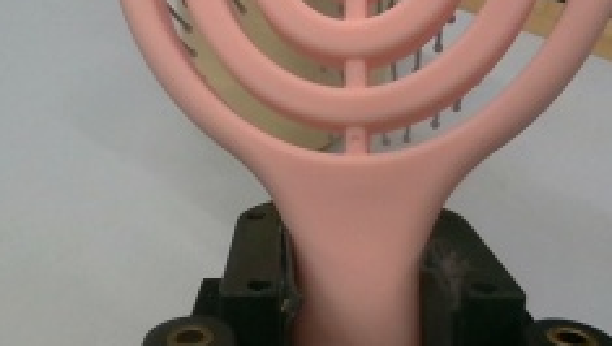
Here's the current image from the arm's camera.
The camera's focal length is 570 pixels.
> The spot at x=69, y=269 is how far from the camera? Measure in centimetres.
22.7 centimetres
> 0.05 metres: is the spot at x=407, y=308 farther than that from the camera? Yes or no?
Yes
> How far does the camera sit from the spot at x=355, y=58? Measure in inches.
2.8 inches
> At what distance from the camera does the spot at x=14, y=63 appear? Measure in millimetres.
337 millimetres
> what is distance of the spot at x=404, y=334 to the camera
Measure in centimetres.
7.2 centimetres
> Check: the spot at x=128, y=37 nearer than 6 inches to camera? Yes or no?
No
